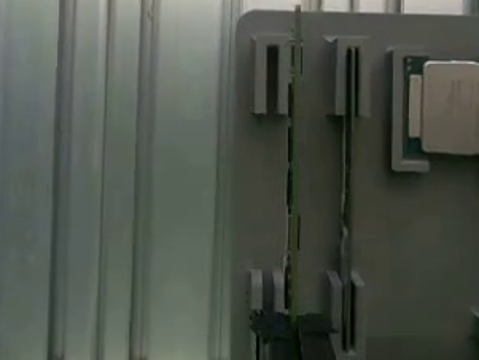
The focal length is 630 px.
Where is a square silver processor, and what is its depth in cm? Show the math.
Pixel: (465, 96)
Edges: (464, 155), (468, 62)
Span in pixels = √((468 - 464)² + (155 - 62)²) = 93 px
Real span ≈ 4.3 cm
Distance = focal length × real span / span in pixels = 630 × 4.3 / 93 = 29.1 cm
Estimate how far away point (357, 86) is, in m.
0.280
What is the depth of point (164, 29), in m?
0.307
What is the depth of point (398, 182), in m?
0.300
